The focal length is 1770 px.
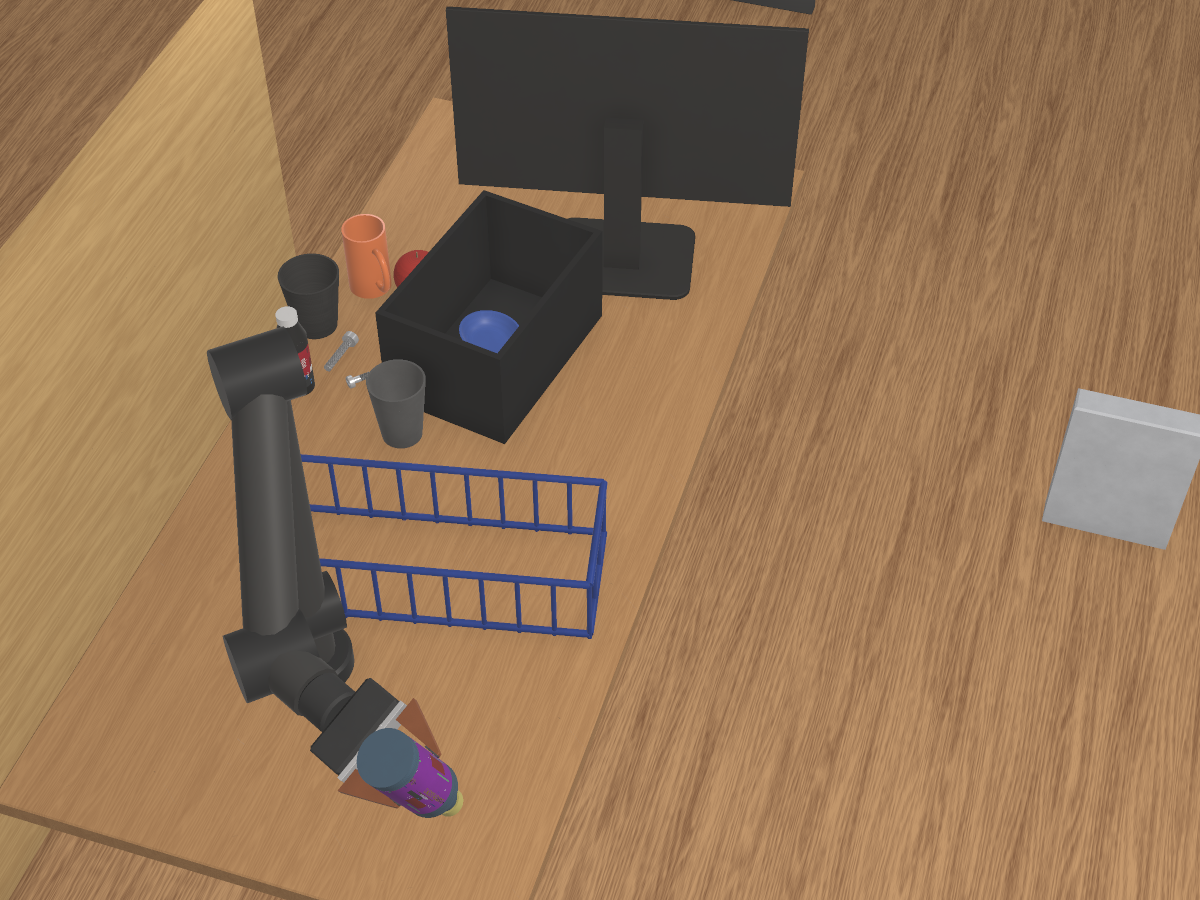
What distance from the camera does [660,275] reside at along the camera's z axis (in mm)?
2753

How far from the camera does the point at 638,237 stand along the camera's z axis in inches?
106.84

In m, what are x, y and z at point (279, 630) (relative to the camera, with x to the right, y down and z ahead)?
(-0.332, 0.187, 1.835)

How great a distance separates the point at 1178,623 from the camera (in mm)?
3330

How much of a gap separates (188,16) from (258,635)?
10.503ft

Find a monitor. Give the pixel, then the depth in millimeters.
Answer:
(628, 121), 2576 millimeters

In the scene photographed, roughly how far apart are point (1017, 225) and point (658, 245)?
5.156 ft

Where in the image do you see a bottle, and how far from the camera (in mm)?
(409, 774), 1670 mm

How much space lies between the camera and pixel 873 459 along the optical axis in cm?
360.7

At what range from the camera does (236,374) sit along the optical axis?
1820 millimetres

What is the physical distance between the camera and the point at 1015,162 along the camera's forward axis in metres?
4.25

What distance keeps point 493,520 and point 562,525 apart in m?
0.10

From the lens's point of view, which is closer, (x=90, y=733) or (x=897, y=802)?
(x=90, y=733)

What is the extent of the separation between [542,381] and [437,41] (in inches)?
88.30

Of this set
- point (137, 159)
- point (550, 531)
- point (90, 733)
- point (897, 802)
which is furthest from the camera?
point (897, 802)

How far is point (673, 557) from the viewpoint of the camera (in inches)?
135.25

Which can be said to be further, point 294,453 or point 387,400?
point 387,400

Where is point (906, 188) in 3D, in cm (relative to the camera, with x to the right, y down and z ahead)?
(72.4, -61.7, 418.2)

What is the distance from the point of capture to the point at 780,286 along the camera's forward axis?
12.971ft
